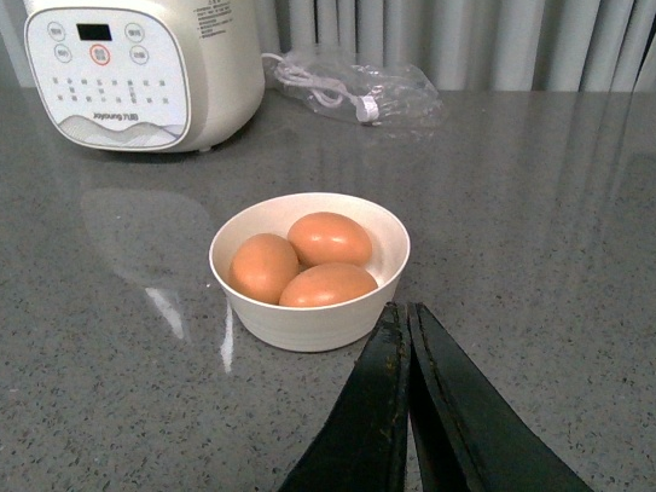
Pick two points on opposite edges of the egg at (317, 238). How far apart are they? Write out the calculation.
Physical size ≈ 5.4 cm
Endpoints: (288, 238), (370, 238)
Size in pixels = 370 − 288 = 82 px
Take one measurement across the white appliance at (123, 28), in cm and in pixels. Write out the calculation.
Physical size ≈ 21.5 cm
Endpoints: (26, 39), (254, 15)
Size in pixels = √((254 − 26)² + (39 − 15)²) = 229 px
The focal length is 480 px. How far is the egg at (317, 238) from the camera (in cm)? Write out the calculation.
Depth = focal length × physical size / size in pixels = 480 × 5.4 / 82 = 31.6 cm
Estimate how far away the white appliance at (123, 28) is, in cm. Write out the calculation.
Depth = focal length × physical size / size in pixels = 480 × 21.5 / 229 = 45.1 cm
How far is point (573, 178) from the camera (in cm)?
46.5
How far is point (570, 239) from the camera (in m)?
0.374
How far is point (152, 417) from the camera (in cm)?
24.0
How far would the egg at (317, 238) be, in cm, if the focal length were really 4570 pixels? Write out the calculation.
Depth = focal length × physical size / size in pixels = 4570 × 5.4 / 82 = 301.0 cm
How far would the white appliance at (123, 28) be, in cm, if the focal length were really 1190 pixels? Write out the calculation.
Depth = focal length × physical size / size in pixels = 1190 × 21.5 / 229 = 111.7 cm
